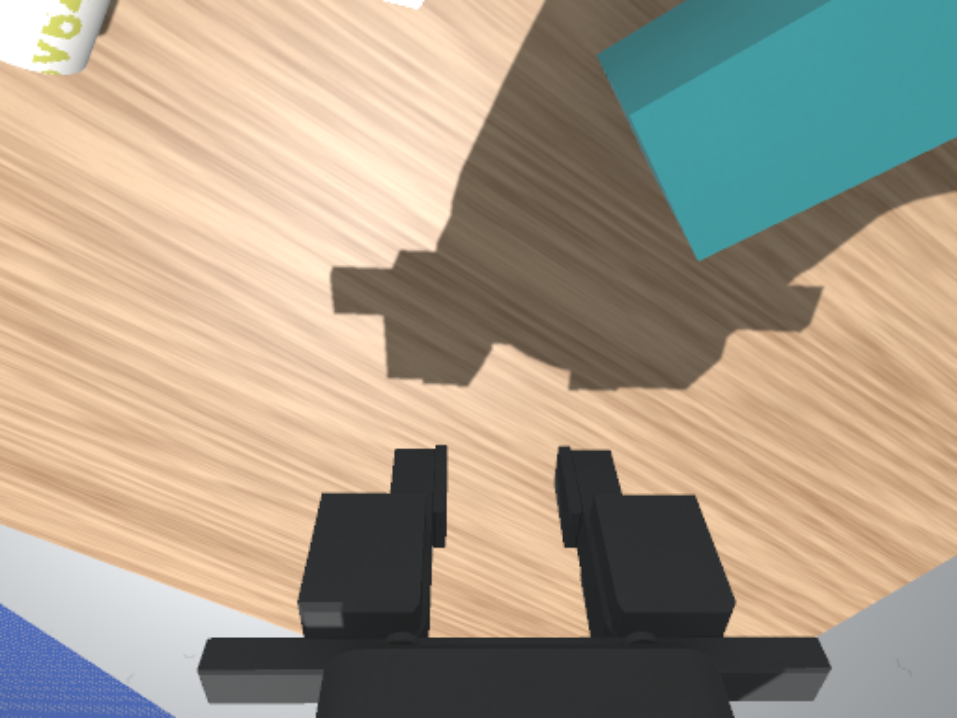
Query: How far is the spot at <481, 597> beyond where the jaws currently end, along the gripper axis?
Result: 0.9 inches.
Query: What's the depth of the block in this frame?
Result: 3.5 inches.
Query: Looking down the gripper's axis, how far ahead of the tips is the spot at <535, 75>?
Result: 0.8 inches.
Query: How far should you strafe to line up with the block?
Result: Right: 1.3 inches.
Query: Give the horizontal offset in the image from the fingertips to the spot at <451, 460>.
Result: Left: 0.4 inches.
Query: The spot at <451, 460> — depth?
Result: 6.8 inches.
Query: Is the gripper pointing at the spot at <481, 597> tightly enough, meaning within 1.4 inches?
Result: No.
